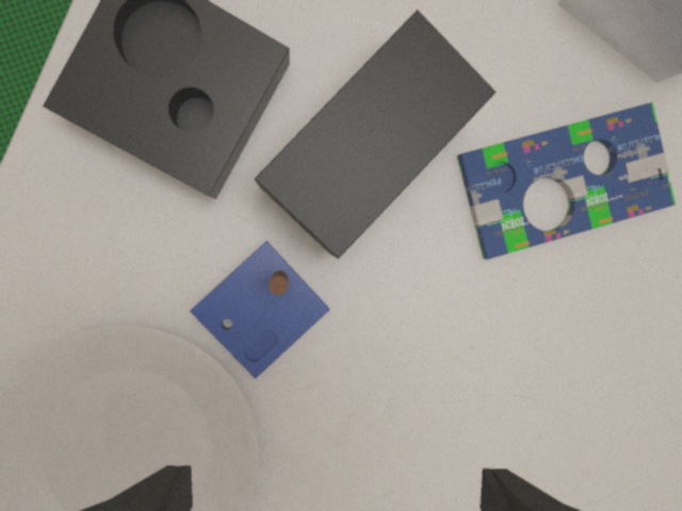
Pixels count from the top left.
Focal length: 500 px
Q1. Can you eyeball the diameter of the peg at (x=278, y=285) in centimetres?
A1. 1.1 cm.

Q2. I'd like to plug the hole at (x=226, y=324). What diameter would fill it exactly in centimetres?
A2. 0.7 cm.

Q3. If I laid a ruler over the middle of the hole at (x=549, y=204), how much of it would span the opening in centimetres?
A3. 3.9 cm.

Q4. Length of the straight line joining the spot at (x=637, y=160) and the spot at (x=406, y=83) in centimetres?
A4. 19.4 cm.

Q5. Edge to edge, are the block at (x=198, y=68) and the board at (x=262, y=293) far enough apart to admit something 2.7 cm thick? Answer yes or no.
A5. Yes.

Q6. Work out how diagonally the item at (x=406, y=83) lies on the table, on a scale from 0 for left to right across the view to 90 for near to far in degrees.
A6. 46 deg.

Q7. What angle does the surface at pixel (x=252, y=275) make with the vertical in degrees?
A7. 90 deg.

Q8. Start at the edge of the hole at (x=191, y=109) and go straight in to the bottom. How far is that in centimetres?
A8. 2.5 cm.

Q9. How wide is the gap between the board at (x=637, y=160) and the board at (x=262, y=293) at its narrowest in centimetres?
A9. 11.7 cm.

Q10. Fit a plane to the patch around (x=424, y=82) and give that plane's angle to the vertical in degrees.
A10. 90 deg.

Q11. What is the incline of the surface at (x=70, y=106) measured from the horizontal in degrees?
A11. 0 deg.

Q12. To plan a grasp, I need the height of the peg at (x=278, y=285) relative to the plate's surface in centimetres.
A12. 4.4 cm.

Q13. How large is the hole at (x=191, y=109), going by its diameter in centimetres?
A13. 2.8 cm.

